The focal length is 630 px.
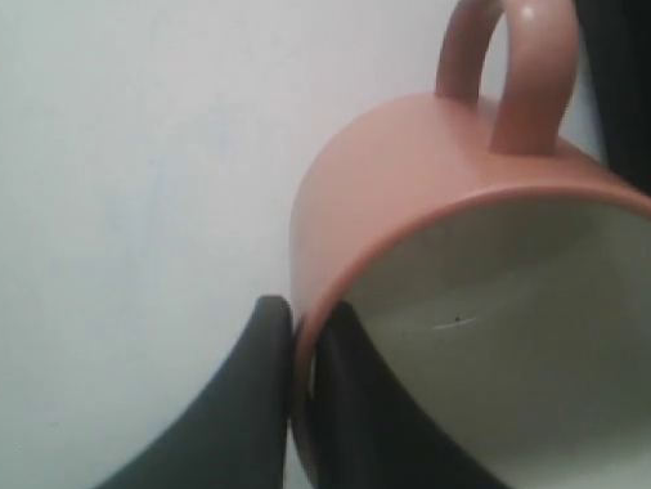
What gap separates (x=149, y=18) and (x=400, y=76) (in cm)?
8.3

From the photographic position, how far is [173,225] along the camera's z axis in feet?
0.675

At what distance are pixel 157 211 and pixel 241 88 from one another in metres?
0.048

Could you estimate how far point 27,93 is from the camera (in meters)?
0.188

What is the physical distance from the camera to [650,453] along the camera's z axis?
0.461 ft

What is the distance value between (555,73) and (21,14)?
15.7cm

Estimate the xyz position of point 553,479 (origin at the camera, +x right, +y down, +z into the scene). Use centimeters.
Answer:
(5.1, 5.2, 14.8)

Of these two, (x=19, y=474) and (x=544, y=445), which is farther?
(x=19, y=474)

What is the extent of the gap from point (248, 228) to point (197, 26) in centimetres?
6.7

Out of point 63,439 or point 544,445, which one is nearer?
point 544,445

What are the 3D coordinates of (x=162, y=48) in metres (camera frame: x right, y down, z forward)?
(-0.050, -0.061, 0.193)

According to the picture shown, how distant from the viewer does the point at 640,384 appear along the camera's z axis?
14.5cm

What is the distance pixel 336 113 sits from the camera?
20.9 centimetres

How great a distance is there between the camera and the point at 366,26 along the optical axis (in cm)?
20.6

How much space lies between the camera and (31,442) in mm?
210

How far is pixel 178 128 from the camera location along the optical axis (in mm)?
199

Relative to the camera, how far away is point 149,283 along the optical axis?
0.208 meters

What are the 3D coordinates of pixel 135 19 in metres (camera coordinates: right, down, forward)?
(-0.058, -0.069, 0.190)

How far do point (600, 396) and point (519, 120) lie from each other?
0.077 m

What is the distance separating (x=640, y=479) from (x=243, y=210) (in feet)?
0.433
